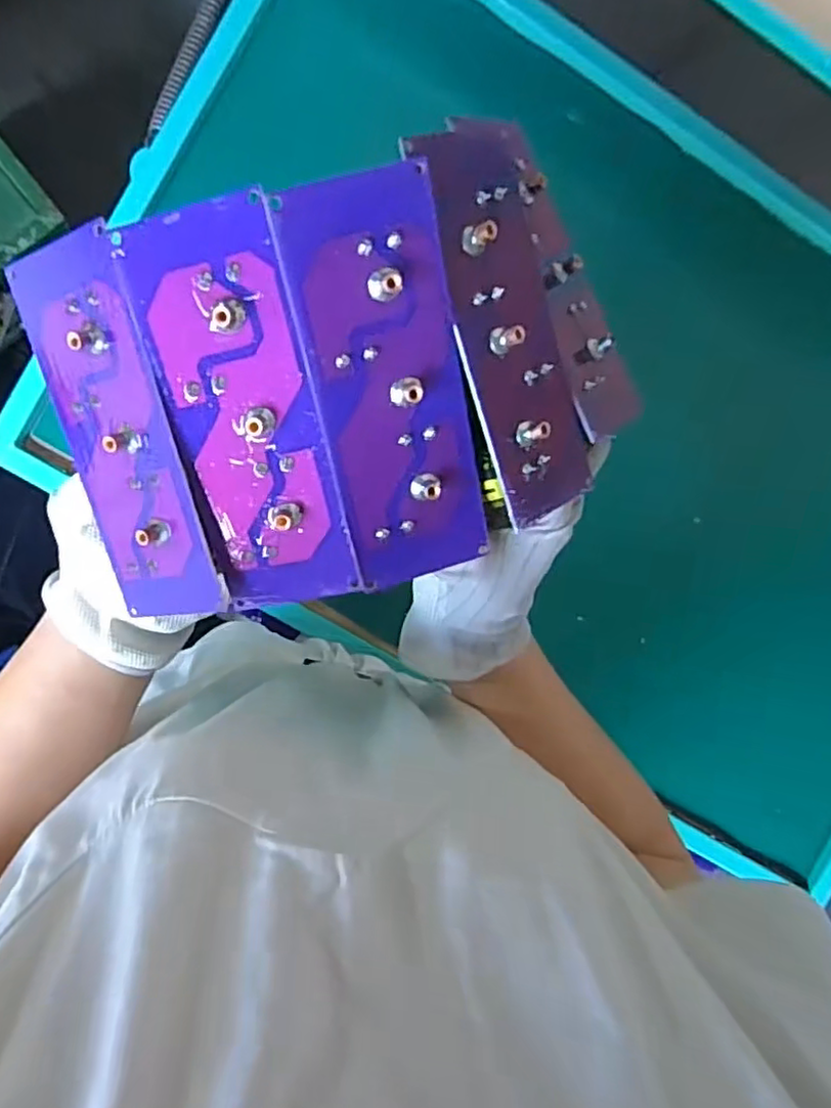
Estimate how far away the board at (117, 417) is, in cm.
25.3
